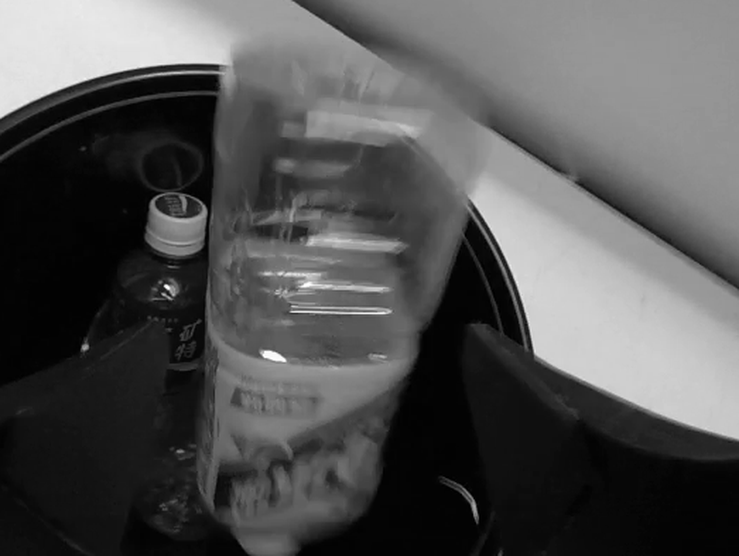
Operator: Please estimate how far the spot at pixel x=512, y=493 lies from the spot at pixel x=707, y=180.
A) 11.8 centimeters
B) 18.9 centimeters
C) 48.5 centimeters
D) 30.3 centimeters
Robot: C
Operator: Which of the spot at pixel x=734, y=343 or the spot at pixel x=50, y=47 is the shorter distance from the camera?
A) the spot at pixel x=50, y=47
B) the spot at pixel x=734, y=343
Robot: A
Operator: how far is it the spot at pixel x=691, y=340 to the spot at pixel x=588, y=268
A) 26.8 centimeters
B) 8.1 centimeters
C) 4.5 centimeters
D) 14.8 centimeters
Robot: D
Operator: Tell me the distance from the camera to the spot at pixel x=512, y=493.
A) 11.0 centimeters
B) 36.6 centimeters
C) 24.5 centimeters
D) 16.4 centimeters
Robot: A
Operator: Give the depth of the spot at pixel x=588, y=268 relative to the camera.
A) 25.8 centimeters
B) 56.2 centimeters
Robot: B
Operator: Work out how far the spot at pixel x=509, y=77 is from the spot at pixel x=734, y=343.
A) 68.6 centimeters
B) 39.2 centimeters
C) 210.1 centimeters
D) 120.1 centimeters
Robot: B
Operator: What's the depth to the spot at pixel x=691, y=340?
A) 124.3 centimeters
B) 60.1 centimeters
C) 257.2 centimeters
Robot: B
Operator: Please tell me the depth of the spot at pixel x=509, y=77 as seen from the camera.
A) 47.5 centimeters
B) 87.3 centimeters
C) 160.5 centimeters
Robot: A
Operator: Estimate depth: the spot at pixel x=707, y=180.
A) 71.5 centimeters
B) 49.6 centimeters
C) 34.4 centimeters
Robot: B
